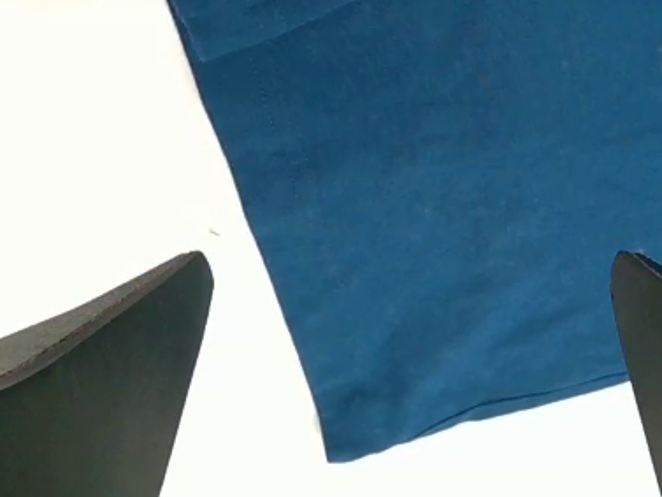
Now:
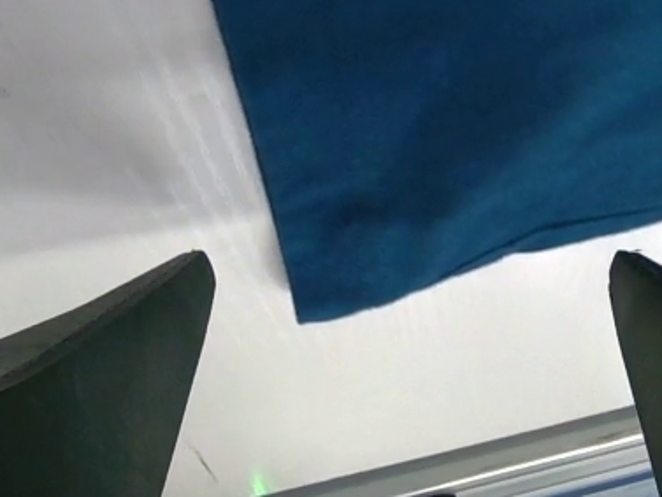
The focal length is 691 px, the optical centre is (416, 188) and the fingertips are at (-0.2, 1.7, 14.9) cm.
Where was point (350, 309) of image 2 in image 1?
[358, 455]
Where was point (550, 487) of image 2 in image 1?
out of view
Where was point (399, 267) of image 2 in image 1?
[385, 428]
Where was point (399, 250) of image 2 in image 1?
[384, 418]
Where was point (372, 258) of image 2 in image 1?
[368, 423]
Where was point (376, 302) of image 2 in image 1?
[374, 451]
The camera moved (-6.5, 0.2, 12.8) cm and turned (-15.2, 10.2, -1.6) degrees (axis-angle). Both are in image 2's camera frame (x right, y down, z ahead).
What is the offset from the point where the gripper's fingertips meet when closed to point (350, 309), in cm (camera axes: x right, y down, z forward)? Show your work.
Same point in image 1: (358, 455)
Lens distortion: small
Corrected for the turn = (358, 455) rotated by (15.2, -10.2, 1.6) degrees = (233, 261)
Parallax in x = 233 - 350 = -117 px
Pixels from centre = 233 - 416 = -183 px
Depth = (focal length * move right - pixels from centre * move ahead) / parallax = (691 * (-6.5) - (-183) * 12.8) / (-117) = (-4491.5 - (-2342.4)) / (-117) = -2149.1 / (-117) = 18.4 cm
Right of the camera = (x - centre x) * depth / focal length = (350 - 416) * 18.4 / 691 = -1.8 cm
Down from the camera = (y - centre y) * depth / focal length = (309 - 188) * 18.4 / 691 = 3.2 cm
Offset = (right, down, depth) - fingertips = (-1.8, 3.2, 18.4) - (-0.2, 1.7, 14.9) = (-1.6, 1.5, 3.5) cm
Between the fingers? no
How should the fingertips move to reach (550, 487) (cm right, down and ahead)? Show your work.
Same point in image 1: out of view, so can't triangulate
Depth: about 35.6 cm
Right of the camera = (x - centre x) * depth / focal length = (550 - 416) * 35.6 / 691 = 6.9 cm
Down from the camera = (y - centre y) * depth / focal length = (487 - 188) * 35.6 / 691 = 15.4 cm
Offset = (right, down, depth) - fingertips = (6.9, 15.4, 35.6) - (-0.2, 1.7, 14.9) = (7.1, 13.7, 20.7) cm
Between the fingers? no
